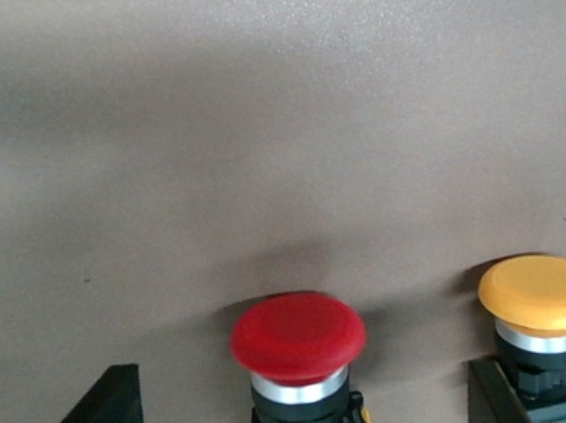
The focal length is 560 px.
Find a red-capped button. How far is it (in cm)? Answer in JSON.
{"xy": [295, 339], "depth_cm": 15.7}
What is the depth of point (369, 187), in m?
0.176
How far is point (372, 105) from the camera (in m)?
0.171
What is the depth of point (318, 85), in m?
0.166
